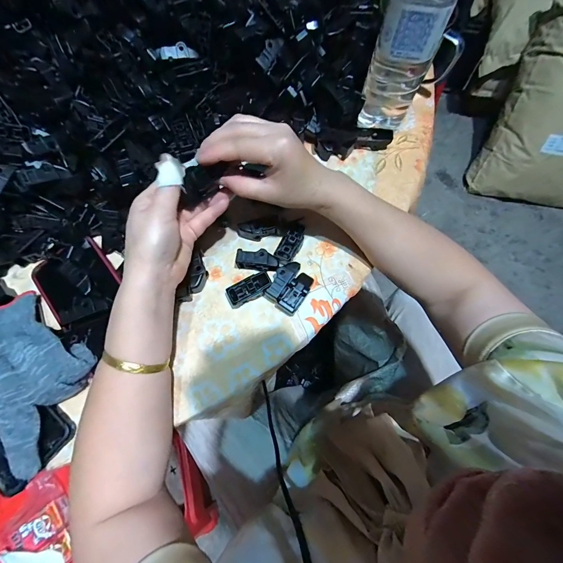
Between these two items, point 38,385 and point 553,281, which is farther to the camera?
point 553,281

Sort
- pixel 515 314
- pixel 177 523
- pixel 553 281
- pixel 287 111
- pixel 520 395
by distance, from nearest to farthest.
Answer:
pixel 520 395 < pixel 177 523 < pixel 515 314 < pixel 287 111 < pixel 553 281

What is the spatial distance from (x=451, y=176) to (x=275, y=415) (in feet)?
4.446

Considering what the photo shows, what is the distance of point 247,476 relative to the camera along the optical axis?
1.590ft

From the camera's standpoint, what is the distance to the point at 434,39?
0.301 m

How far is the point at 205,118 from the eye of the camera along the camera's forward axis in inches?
14.73

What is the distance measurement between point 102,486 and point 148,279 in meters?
0.169

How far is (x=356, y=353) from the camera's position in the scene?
2.198ft

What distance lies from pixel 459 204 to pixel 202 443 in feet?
4.593

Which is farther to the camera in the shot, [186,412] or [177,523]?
[186,412]

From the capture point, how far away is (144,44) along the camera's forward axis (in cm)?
36.1

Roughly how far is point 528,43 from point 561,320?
1061 mm

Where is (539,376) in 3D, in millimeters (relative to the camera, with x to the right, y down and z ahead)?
(199, 73, 230)

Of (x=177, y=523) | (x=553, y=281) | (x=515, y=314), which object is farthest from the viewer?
(x=553, y=281)

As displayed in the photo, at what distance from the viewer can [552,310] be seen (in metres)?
1.203

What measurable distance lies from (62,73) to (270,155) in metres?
0.289

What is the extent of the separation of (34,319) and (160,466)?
20.4 centimetres

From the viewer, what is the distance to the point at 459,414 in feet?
0.943

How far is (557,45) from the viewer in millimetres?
1057

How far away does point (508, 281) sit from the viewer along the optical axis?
1.255 meters

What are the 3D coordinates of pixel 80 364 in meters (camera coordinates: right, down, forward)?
(-0.195, 0.080, 0.290)

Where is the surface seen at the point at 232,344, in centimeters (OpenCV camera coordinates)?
(-5.3, 6.8, 32.4)
